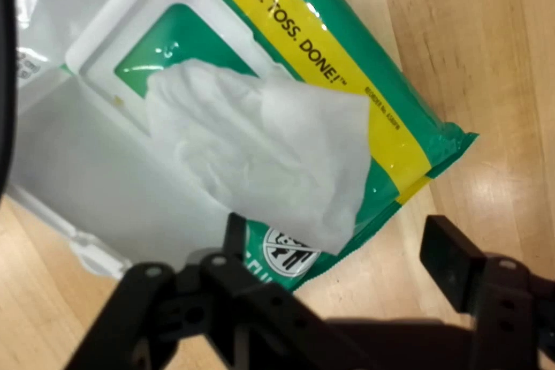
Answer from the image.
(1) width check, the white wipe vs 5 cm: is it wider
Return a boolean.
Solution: True
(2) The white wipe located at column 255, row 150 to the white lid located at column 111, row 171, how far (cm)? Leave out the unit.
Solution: 6
